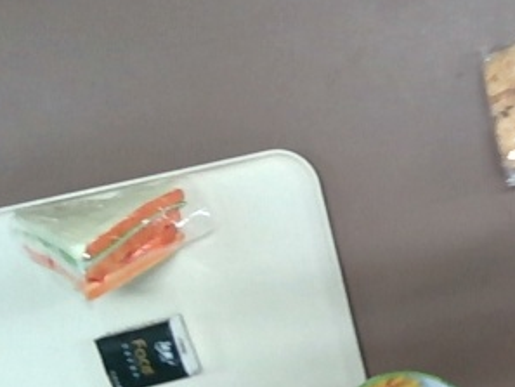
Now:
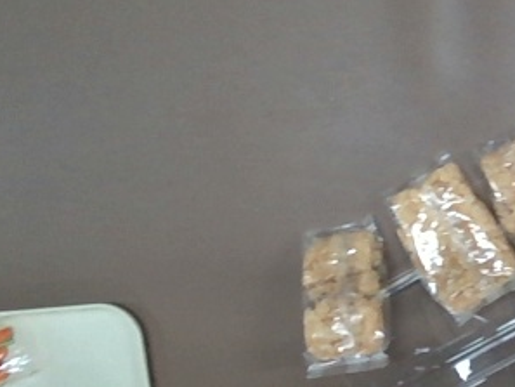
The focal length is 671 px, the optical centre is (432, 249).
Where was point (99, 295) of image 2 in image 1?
[268, 144]
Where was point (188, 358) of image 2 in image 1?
[366, 198]
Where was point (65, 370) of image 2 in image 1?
[241, 227]
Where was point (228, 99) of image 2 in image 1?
out of view
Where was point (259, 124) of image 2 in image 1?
out of view
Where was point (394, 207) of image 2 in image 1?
out of view
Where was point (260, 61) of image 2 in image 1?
out of view
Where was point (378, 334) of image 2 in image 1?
out of view
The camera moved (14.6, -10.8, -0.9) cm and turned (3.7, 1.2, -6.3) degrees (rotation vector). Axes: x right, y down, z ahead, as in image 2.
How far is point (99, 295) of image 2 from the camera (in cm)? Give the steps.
In image 1: (268, 144)
Lens distortion: small
Without the rotation = (268, 144) rotated by (-3.7, -1.2, 6.3) degrees = (265, 169)
Shift in x = 265 - 99 = 166 px
Pixels from centre = 265 - 432 = -167 px
Depth = (focal length × move right - pixels from centre × move ahead) / shift = (671 × 14.6 - (-167) × (-0.9)) / 166 = (9796.6 - 150.3) / 166 = 9646.3 / 166 = 58.1 cm
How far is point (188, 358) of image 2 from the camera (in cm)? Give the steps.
In image 1: (366, 198)
Lens distortion: small
Without the rotation = (366, 198) rotated by (-3.7, -1.2, 6.3) degrees = (356, 234)
Shift in x = 356 - 188 = 168 px
Pixels from centre = 356 - 432 = -76 px
Depth = (focal length × move right - pixels from centre × move ahead) / shift = (671 × 14.6 - (-76) × (-0.9)) / 168 = (9796.6 - 68.4) / 168 = 9728.2 / 168 = 57.9 cm
